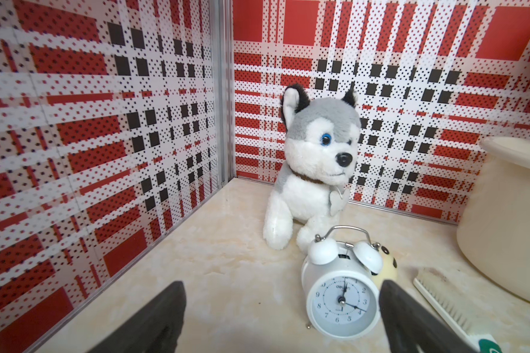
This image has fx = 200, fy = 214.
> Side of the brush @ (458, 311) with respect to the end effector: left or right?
Easy: right.
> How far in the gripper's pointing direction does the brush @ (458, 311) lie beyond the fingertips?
Still 9.5cm.
